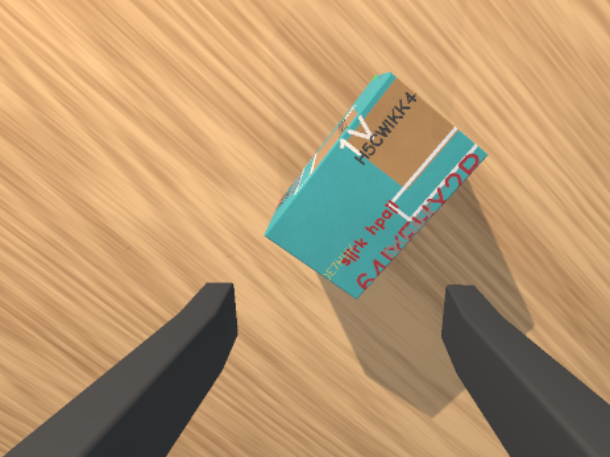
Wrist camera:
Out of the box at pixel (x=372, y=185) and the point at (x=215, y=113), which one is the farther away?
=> The point at (x=215, y=113)
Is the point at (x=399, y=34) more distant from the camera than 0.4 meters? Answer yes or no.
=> No
